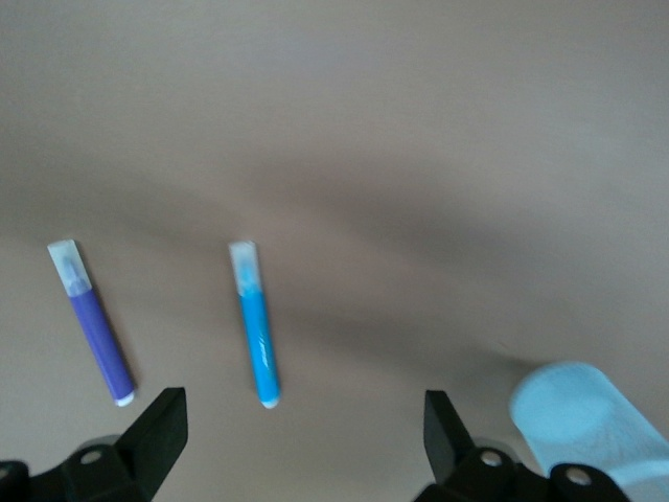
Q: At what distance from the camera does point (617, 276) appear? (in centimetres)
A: 28.4 centimetres
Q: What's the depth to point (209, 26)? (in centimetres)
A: 22.1 centimetres
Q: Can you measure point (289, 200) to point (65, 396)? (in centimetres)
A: 24.2 centimetres
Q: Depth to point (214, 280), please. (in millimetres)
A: 280 millimetres
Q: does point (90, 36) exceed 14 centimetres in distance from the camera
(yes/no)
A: Yes
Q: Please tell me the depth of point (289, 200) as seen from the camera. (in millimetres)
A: 259 millimetres
